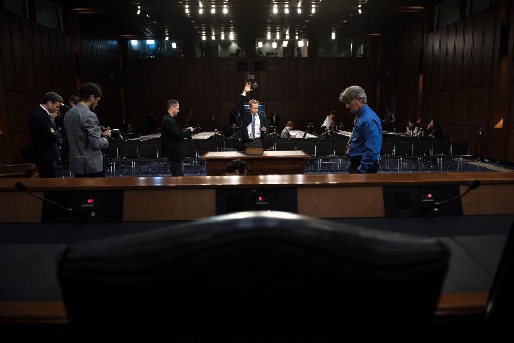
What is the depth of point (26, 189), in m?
1.816
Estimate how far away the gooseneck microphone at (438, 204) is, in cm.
183.0
